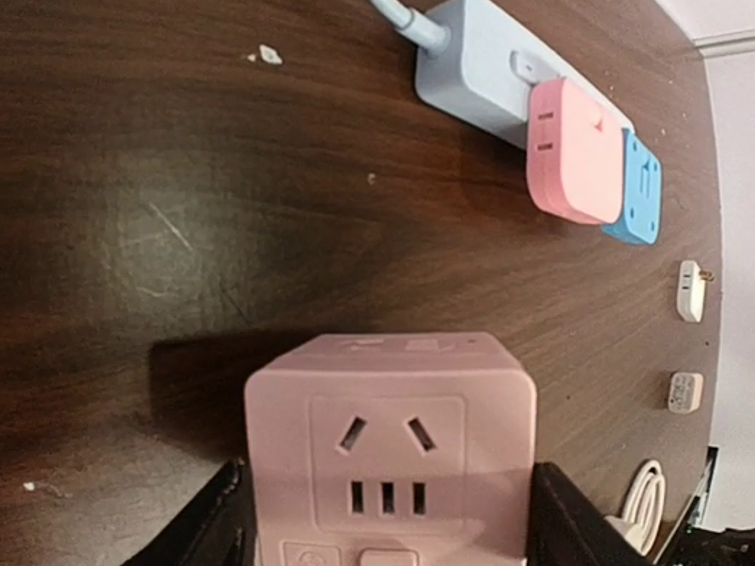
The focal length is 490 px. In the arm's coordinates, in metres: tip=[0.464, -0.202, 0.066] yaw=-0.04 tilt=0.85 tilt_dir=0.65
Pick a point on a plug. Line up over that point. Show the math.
Plug: at (393, 441)
Where the gripper would land: (390, 490)
Error right in the image ≈ -0.009 m
Error up in the image ≈ 0.017 m
Image right, in the arm's axes = (cos(yaw), sin(yaw)) = (cos(-0.04), sin(-0.04)) = (0.999, -0.040)
Image up, in the arm's axes = (-sin(yaw), cos(yaw)) = (0.040, 0.999)
Move = error right × image right + error up × image up = -0.009 × (0.999, -0.040) + 0.017 × (0.040, 0.999) = (-0.008, 0.017) m
Goal = tip + move = (0.464, -0.202) + (-0.008, 0.017) = (0.456, -0.185) m
Distance to move = √((-0.008)² + 0.017²) = 0.019 m
Lined up before moving (within 0.02 m)? 0.019 < 0.02, so yes
